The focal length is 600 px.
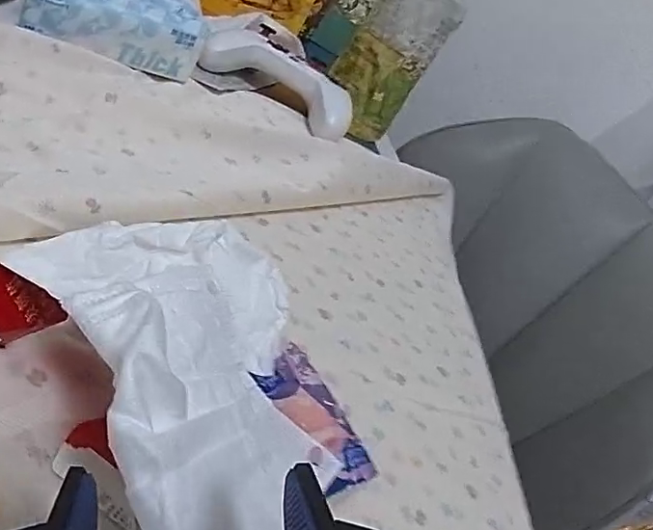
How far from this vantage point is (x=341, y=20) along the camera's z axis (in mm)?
889

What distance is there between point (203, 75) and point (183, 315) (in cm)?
36.4

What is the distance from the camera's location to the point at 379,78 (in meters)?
0.582

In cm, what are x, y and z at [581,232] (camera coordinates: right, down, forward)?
(30.5, -4.4, 65.9)

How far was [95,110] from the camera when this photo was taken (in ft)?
1.092

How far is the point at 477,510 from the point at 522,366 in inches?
15.14

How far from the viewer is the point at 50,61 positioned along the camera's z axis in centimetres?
33.8

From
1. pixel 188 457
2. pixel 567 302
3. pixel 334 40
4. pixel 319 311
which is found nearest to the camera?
pixel 188 457

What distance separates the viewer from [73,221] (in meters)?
0.245

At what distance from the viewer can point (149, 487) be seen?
0.129m

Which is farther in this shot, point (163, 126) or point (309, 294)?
point (163, 126)

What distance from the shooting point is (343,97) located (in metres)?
0.544

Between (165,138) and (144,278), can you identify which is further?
(165,138)

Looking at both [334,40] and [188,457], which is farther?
[334,40]

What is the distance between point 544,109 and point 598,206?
49.5 centimetres

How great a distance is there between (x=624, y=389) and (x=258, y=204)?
1.421ft

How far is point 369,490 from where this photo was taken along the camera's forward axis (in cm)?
24.6

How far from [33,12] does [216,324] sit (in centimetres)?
30.3

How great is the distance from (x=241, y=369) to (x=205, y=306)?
0.081 ft

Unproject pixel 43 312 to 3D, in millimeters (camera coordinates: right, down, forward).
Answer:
(-92, 15, 178)

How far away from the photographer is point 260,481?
0.540 feet

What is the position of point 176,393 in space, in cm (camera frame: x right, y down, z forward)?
(-4.0, 3.4, 15.2)

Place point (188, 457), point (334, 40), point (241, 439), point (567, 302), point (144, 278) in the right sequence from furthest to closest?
point (334, 40) → point (567, 302) → point (144, 278) → point (241, 439) → point (188, 457)
